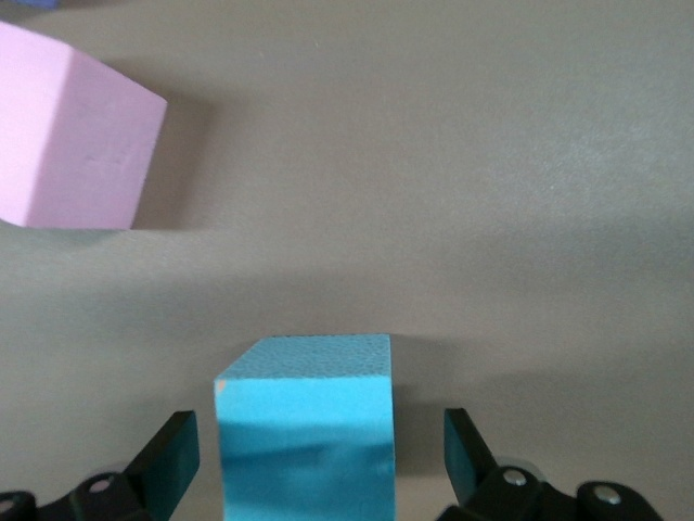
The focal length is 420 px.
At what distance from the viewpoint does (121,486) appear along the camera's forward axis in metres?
0.102

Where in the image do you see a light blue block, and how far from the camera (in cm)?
(305, 423), 12.5 cm

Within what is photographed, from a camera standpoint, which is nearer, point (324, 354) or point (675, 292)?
point (324, 354)

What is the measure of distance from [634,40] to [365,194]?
0.128 m

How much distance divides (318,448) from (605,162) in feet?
0.531

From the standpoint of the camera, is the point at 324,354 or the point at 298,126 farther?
the point at 298,126

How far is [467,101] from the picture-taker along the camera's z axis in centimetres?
18.1

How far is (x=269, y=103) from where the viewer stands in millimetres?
190

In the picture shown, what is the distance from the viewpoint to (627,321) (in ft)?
0.587

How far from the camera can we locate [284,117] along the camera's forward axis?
190 millimetres

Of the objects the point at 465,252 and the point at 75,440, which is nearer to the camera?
the point at 465,252

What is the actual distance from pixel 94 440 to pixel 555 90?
0.271 meters

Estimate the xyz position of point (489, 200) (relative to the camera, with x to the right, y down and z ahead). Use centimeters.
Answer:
(6.1, -2.7, 18.2)

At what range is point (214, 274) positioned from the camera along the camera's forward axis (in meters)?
0.197

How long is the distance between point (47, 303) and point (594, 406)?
0.862 feet

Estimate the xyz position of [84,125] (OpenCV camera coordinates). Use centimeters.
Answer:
(-9.7, -5.0, 15.2)

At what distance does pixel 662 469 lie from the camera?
18.1 centimetres

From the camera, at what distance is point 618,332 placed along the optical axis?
0.179m
